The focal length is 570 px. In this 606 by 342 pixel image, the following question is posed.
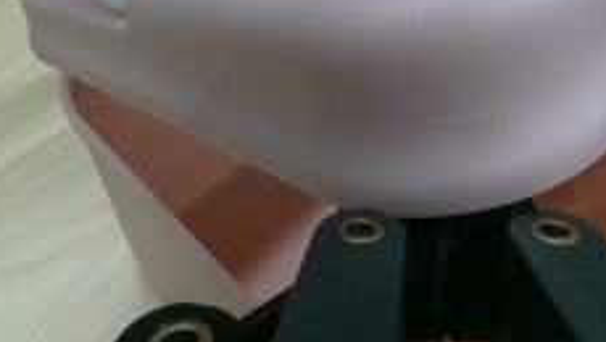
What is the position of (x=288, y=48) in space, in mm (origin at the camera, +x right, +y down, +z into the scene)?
(-2, -17, 78)

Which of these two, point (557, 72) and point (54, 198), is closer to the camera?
point (557, 72)

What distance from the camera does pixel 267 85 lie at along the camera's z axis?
0.085 m

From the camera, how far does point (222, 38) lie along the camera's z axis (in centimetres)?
8.7

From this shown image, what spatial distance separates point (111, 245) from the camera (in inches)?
11.13

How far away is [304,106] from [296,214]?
21.4 centimetres

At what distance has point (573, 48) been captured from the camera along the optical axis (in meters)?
0.074

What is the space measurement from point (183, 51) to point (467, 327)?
63 millimetres

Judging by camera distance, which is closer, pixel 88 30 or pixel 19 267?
pixel 88 30

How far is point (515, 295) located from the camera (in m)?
0.076

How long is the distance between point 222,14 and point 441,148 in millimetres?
38

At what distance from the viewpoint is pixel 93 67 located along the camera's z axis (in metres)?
0.140

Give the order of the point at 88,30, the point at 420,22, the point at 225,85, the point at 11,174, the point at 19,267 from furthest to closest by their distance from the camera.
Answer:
the point at 11,174 → the point at 19,267 → the point at 88,30 → the point at 225,85 → the point at 420,22

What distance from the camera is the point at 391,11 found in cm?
7.0

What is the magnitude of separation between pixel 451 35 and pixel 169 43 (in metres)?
0.051

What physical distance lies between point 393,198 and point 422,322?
0.062ft

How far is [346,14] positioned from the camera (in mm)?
72

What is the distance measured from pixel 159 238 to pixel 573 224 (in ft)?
0.484

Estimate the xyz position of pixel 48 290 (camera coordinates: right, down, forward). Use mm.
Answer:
(-109, 51, 270)

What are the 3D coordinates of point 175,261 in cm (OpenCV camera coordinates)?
(-4.2, 3.0, 20.1)

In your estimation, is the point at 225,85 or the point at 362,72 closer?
the point at 362,72

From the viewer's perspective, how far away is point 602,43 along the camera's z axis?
3.03 inches

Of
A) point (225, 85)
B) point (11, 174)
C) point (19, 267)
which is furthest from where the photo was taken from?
point (11, 174)
